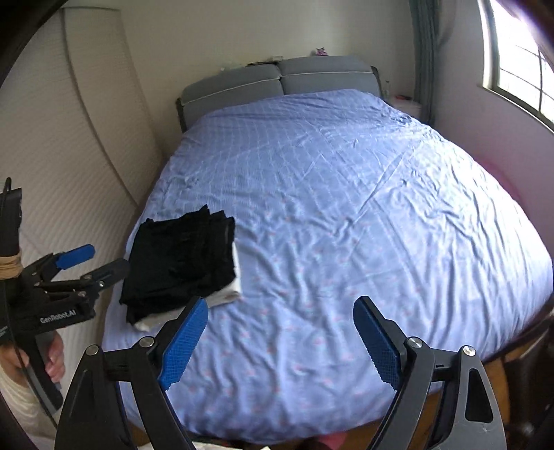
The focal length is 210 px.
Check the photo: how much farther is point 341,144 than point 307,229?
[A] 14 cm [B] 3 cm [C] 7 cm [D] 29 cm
D

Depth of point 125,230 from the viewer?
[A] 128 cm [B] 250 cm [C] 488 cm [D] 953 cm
A

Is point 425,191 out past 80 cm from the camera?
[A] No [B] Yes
A

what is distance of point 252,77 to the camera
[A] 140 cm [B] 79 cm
A

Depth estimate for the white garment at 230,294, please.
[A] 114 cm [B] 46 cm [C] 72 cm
B

